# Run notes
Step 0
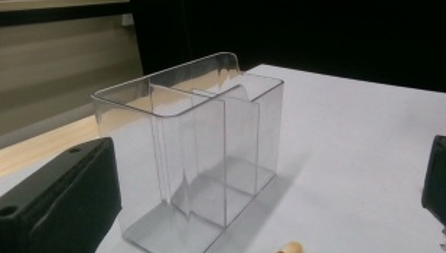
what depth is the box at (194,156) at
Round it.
About 6 inches.
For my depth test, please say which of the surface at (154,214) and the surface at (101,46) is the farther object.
The surface at (101,46).
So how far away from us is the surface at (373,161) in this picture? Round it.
About 12 inches.
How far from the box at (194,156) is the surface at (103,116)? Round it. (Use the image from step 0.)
About 2 inches.
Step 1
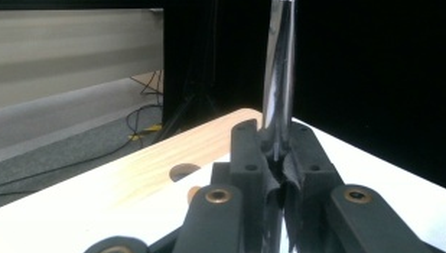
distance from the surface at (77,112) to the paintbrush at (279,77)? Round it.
About 73 inches.
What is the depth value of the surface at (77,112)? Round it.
About 69 inches.
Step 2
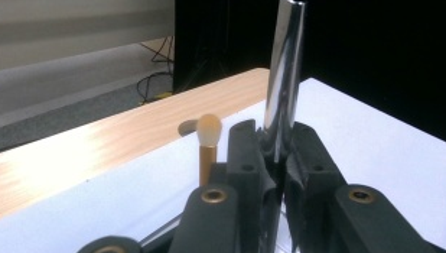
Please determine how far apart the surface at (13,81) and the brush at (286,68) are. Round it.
About 68 inches.
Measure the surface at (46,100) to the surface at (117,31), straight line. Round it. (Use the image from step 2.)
About 19 inches.
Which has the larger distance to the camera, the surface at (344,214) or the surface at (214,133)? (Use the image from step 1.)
The surface at (214,133).
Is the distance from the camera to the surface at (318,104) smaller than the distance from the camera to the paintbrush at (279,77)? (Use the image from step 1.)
No.
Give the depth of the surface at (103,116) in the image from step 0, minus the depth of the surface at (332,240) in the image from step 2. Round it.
4 inches.
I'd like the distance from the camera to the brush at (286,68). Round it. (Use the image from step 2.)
About 3 inches.
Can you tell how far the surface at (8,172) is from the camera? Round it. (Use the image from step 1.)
About 53 inches.
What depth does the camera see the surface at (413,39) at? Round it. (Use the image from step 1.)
About 38 inches.
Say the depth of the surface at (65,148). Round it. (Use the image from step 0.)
About 14 inches.
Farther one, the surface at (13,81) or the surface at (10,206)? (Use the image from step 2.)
The surface at (13,81).
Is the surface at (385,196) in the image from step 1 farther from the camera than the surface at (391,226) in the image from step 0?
Yes.
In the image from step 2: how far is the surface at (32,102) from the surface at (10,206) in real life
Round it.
About 56 inches.
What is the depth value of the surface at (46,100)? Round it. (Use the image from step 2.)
About 61 inches.
